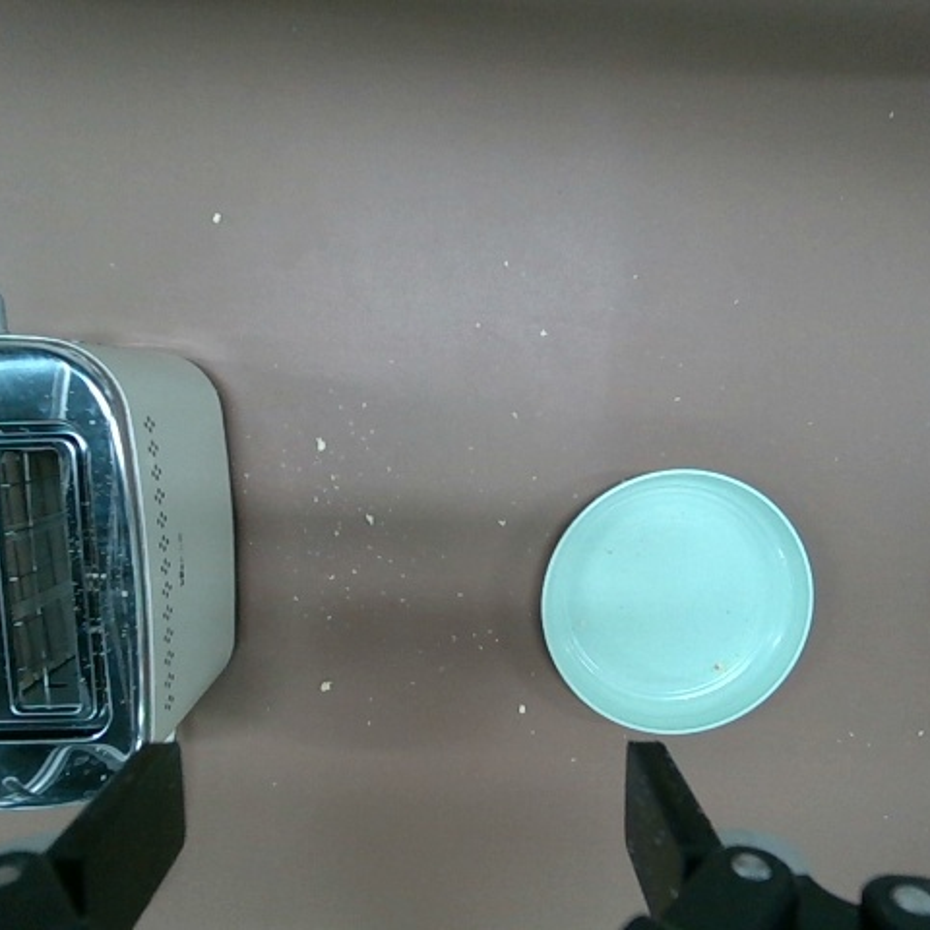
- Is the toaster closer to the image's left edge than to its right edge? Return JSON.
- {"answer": "yes"}
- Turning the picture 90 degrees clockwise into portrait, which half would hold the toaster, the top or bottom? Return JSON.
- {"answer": "top"}
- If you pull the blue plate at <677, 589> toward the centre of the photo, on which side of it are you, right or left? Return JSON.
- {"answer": "left"}
